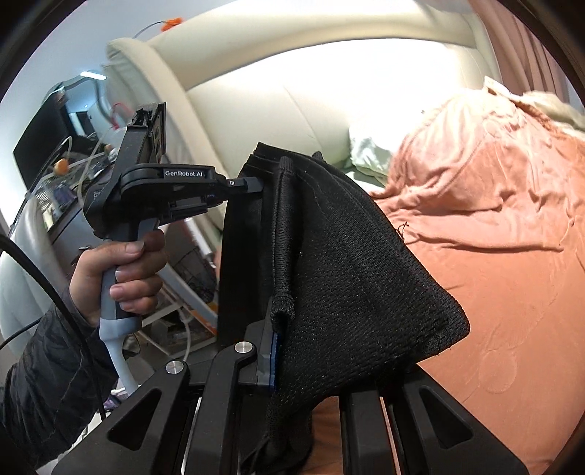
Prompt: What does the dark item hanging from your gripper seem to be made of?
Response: It seems to be made of a soft, dark woven or knitted fabric.

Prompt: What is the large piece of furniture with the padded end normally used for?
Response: Sleeping or resting

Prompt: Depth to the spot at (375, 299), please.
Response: About 7.4 cm

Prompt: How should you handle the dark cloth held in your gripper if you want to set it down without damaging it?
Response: Lower it gently, then release

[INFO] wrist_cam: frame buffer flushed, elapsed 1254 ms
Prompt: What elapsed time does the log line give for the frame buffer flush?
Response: 1254 ms

